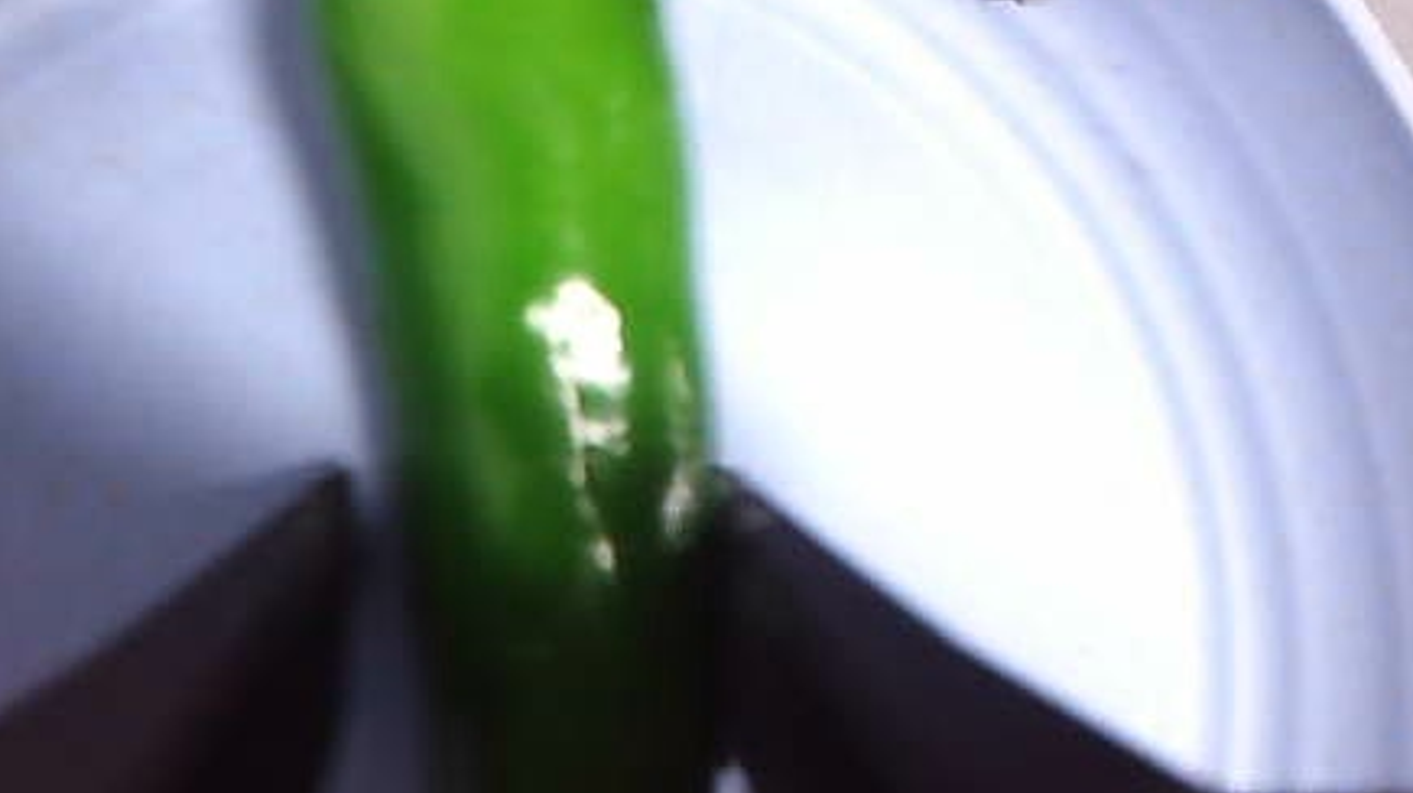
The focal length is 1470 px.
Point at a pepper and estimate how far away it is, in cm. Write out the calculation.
Position in the image: (488, 40)
Opposite edges: (378, 307), (690, 269)
Size in pixels = sqrt((690 - 378)**2 + (307 - 269)**2) = 314 px
Actual size ~ 2.8 cm
Distance = focal length * actual size / size in pixels = 1470 * 2.8 / 314 = 13.1 cm
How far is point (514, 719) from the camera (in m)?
0.122
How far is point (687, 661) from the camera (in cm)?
12.5
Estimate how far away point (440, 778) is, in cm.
12.7
